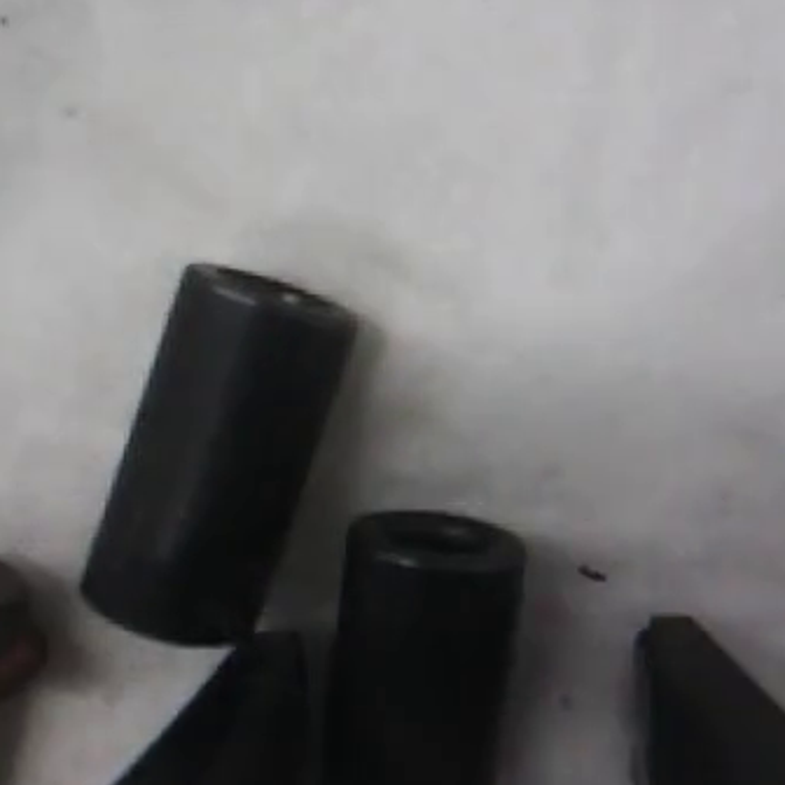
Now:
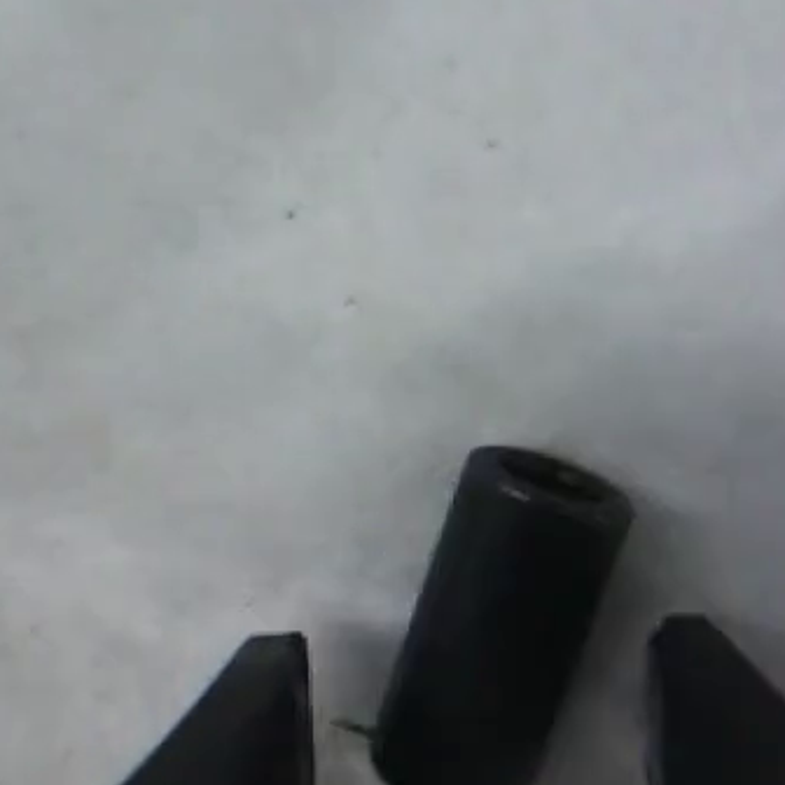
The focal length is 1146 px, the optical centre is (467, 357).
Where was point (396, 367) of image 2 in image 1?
[108, 163]
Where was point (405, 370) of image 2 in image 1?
[118, 166]
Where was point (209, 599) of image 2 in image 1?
out of view
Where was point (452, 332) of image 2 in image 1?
[168, 123]
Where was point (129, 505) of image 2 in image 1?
out of view
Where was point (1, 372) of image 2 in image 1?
out of view
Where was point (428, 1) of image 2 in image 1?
out of view
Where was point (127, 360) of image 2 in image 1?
out of view
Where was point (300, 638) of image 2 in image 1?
on the gripper
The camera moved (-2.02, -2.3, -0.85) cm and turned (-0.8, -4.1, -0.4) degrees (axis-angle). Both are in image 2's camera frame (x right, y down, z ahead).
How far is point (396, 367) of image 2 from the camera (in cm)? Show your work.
Match in image 1: (108, 163)
Lens distortion: small
With the camera's turn undone = (108, 163) rotated by (0.8, 4.1, 0.4) degrees = (197, 148)
Disparity in y = 148 - 367 = -219 px
Pixels from centre = 148 - 357 = -209 px
Depth = (focal length * move down - pixels from centre * move ahead) / disparity = (1146 * (-2.3) - (-209) * (-0.85)) / (-219) = (-2635.8 - 177.65) / (-219) = -2813.45 / (-219) = 12.8 cm
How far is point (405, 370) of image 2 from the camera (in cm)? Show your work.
Match in image 1: (118, 166)
Lens distortion: small
With the camera's turn undone = (118, 166) rotated by (0.8, 4.1, 0.4) degrees = (206, 151)
Disparity in y = 151 - 370 = -219 px
Pixels from centre = 151 - 357 = -206 px
Depth = (focal length * move down - pixels from centre * move ahead) / disparity = (1146 * (-2.3) - (-206) * (-0.85)) / (-219) = (-2635.8 - 175.1) / (-219) = -2810.9 / (-219) = 12.8 cm
